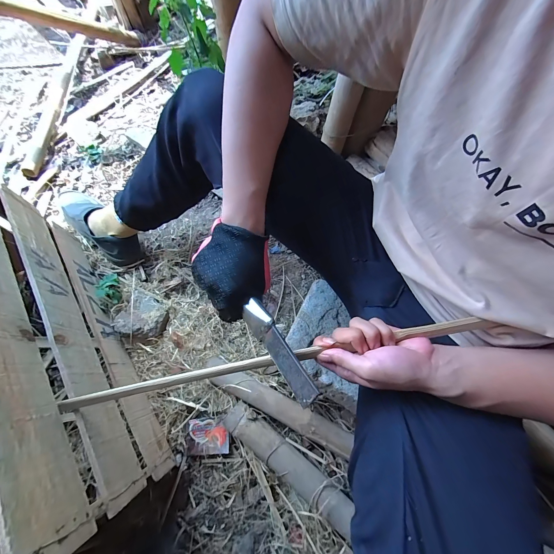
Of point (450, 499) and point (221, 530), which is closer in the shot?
point (450, 499)

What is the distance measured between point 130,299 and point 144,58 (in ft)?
2.98

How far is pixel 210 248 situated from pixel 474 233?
11.25 inches

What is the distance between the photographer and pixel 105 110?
840 mm

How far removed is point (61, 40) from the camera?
0.90 m

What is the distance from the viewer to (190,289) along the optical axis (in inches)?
24.43

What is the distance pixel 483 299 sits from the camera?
276 mm

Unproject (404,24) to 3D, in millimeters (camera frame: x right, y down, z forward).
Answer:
(100, -198, 199)

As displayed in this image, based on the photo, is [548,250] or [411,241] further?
[411,241]

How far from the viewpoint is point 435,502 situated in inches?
9.39

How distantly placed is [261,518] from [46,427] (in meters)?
0.42

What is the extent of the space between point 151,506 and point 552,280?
2.272ft

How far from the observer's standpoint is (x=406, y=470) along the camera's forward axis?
0.25 m

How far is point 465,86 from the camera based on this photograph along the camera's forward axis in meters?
0.19

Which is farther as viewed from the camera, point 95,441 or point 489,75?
point 95,441

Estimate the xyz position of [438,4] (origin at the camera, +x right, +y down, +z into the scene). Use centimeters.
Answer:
(11.1, -18.7, 17.5)

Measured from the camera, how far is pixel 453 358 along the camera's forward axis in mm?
276

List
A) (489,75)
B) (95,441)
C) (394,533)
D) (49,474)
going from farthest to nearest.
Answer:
(95,441)
(49,474)
(394,533)
(489,75)

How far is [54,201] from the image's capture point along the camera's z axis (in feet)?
2.28

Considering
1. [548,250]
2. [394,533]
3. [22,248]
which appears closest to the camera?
[548,250]

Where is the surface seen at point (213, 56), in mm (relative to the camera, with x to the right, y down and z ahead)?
(-140, -490, 563)

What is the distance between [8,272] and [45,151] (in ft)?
2.10
